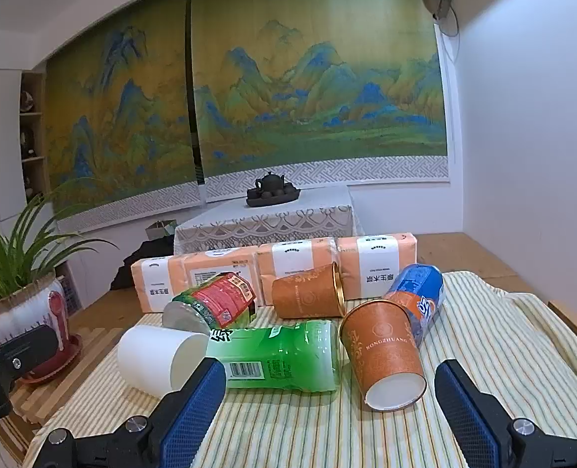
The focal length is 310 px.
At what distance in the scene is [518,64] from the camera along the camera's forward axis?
84.4 centimetres

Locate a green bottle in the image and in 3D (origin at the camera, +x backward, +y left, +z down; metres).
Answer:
[278,356], at (-0.244, 0.010, 0.103)

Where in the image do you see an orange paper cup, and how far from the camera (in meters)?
(385, 354), 0.219 meters

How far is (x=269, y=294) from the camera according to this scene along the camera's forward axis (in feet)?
1.448

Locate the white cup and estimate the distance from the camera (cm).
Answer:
[161, 365], 23.4 cm

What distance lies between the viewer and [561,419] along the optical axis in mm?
142

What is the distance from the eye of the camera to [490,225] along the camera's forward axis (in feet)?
4.364

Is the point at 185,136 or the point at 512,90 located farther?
the point at 185,136

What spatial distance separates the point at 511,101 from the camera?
3.185 feet

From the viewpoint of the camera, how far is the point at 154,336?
260mm

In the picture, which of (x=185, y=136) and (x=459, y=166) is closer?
(x=459, y=166)

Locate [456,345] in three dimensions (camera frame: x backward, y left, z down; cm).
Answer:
(-28.3, -18.3, 11.9)

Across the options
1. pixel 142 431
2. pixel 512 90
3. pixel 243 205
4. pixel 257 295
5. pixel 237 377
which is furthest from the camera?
pixel 243 205

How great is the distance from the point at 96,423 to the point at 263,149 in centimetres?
169.7

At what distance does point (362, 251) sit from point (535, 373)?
10.62 inches

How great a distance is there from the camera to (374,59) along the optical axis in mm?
1537

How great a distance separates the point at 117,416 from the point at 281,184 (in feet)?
4.033

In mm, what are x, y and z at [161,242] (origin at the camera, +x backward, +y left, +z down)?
(-1574, 693, 26)

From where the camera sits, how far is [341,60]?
1.570m

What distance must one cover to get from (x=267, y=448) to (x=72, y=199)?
260.1 cm

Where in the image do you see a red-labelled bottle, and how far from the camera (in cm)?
(216, 304), 31.8 cm
